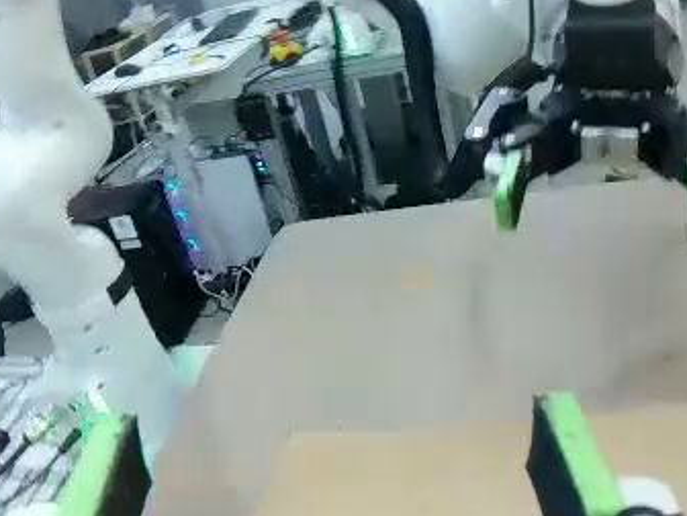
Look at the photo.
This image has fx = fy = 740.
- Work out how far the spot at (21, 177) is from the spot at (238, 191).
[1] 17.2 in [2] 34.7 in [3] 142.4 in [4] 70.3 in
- [4]
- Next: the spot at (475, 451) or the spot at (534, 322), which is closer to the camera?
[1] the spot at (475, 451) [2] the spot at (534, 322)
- [1]
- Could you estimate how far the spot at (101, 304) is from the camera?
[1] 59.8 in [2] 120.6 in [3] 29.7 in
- [3]
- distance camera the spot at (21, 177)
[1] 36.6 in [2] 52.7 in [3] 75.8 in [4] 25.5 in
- [4]
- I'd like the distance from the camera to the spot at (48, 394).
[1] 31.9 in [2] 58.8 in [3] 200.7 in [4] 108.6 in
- [1]
